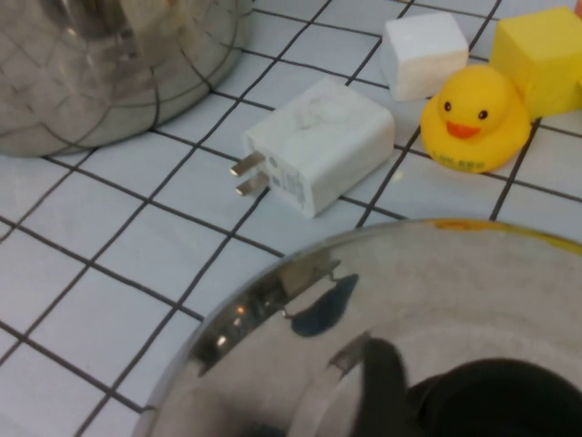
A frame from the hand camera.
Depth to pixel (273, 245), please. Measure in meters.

It's about 0.277 meters away.

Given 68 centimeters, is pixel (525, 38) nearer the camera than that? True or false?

True

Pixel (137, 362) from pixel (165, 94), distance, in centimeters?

approx 16.3 centimeters

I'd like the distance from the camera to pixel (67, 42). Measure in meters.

Pixel (67, 42) sits about 0.283 meters away.

